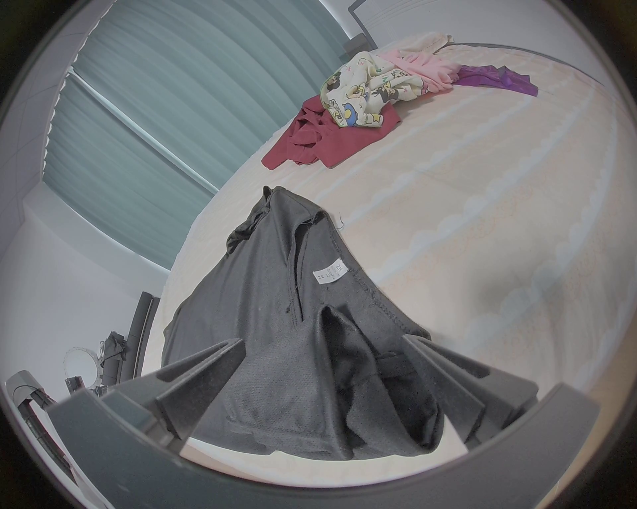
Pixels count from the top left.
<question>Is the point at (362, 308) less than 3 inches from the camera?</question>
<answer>nope</answer>
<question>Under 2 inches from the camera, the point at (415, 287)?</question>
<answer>nope</answer>
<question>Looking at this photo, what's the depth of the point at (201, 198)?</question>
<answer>60.0 inches</answer>
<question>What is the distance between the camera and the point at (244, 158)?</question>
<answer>53.8 inches</answer>
